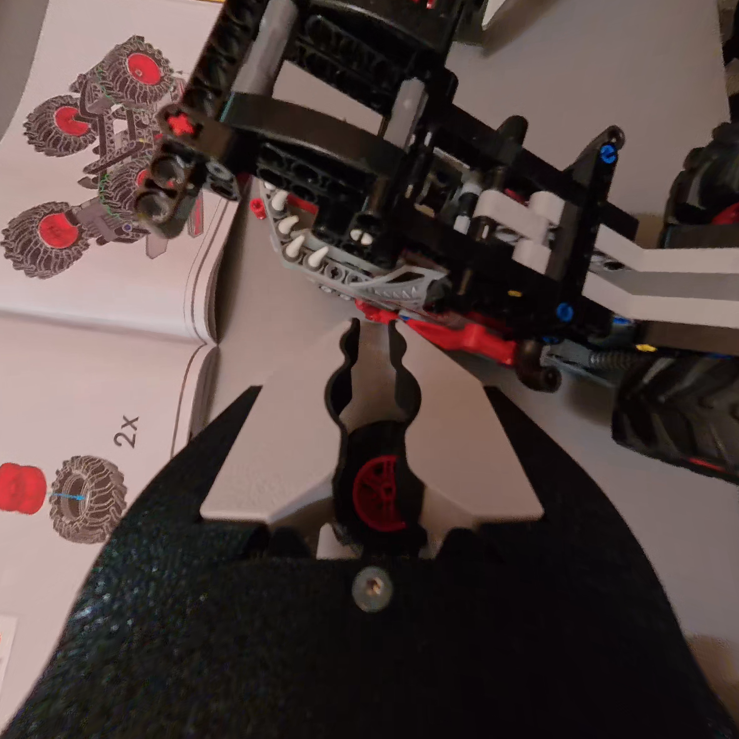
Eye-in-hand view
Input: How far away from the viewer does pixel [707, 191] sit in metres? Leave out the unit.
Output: 0.10
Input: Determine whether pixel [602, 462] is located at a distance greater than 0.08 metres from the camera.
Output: yes
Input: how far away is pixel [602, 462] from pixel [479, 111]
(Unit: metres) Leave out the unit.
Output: 0.19
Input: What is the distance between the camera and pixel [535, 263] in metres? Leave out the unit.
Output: 0.10
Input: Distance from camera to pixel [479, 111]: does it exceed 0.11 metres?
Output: yes
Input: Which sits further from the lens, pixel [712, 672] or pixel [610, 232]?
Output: pixel [712, 672]
